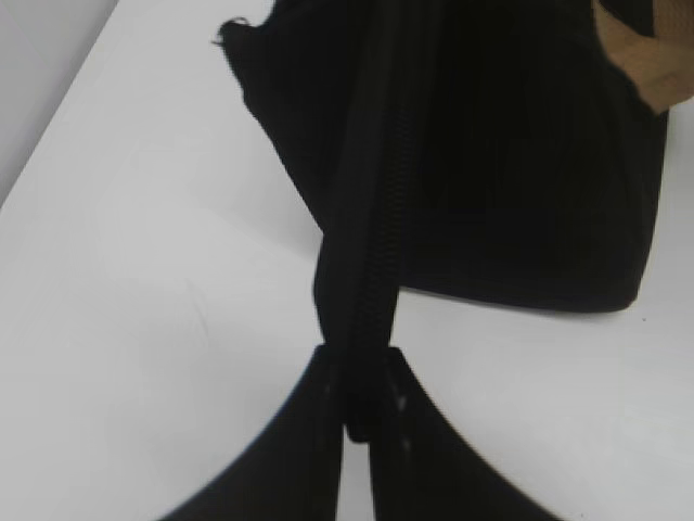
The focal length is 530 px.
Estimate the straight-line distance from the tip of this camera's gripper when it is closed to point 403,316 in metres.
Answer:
0.179

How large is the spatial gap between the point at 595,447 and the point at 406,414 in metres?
0.203

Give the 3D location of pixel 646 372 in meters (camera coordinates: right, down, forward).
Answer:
(0.137, 0.059, 0.248)

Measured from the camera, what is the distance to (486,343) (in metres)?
0.275

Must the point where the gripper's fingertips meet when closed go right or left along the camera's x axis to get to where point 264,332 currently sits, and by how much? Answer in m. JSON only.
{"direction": "left", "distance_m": 0.053}

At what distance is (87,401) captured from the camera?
0.347 meters

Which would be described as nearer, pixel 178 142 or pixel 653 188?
pixel 653 188

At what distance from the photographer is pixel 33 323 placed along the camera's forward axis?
0.382 meters

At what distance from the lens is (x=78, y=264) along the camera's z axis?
1.262ft

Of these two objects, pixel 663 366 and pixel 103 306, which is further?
pixel 103 306

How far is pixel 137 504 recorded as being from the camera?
0.313 m

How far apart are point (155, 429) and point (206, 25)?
0.294 metres

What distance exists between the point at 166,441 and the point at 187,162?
0.612 ft

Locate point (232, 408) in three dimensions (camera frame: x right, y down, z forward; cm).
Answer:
(-6.8, 9.5, 31.0)

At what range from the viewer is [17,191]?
430mm

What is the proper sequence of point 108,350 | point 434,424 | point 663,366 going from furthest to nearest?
point 108,350 → point 663,366 → point 434,424

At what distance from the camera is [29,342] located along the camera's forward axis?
37.8 centimetres

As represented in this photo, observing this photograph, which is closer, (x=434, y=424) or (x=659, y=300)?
(x=434, y=424)

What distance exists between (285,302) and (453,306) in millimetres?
100

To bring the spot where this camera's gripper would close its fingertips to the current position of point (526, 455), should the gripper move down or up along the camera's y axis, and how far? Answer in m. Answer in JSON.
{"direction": "down", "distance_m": 0.068}

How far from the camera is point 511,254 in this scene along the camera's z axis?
0.270 m

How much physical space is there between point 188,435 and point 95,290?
0.128m

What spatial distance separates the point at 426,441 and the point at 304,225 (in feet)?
0.860

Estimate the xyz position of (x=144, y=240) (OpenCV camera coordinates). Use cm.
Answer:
(-14.2, -0.4, 37.0)

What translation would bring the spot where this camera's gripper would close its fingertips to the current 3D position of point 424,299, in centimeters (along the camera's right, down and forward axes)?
(3.9, -0.3, 17.6)

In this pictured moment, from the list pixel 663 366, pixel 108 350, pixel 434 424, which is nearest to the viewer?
pixel 434 424

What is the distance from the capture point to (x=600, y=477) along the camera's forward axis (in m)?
0.245
